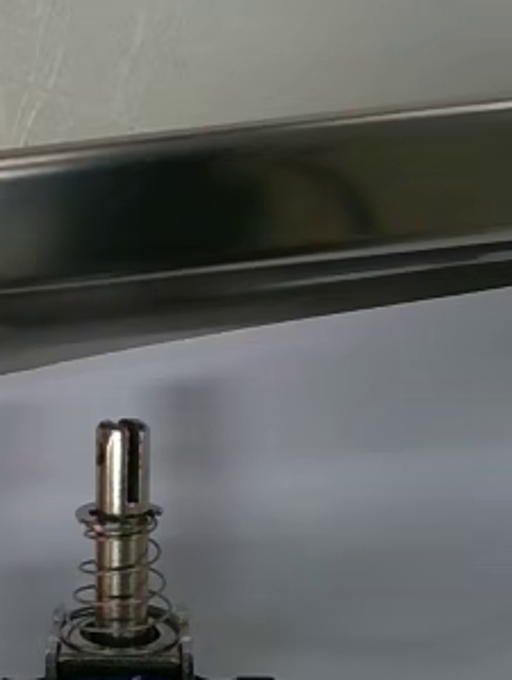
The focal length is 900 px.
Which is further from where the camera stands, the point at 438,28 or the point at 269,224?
the point at 438,28

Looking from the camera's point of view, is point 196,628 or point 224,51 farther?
point 196,628

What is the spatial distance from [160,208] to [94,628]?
0.049 m

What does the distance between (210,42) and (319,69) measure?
0.044ft

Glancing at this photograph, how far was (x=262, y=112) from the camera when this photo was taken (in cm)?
10.8

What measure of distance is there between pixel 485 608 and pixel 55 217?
0.089 m

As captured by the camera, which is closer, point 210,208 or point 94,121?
point 210,208

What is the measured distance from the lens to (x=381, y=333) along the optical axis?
118 mm

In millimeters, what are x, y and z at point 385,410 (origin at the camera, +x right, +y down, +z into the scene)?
(17, 9, 121)

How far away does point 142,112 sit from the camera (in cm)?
10.5

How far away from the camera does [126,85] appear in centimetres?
10.4

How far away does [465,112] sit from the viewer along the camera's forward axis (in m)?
0.082

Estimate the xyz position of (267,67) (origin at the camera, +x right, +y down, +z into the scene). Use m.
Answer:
(0.001, -0.033, 0.106)

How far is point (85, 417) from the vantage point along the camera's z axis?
0.114m

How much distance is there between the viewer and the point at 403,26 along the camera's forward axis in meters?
0.108

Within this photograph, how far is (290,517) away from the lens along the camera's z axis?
0.124 meters

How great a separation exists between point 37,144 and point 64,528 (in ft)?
0.166

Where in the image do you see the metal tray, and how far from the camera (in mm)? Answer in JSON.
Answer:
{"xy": [167, 228], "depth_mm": 80}
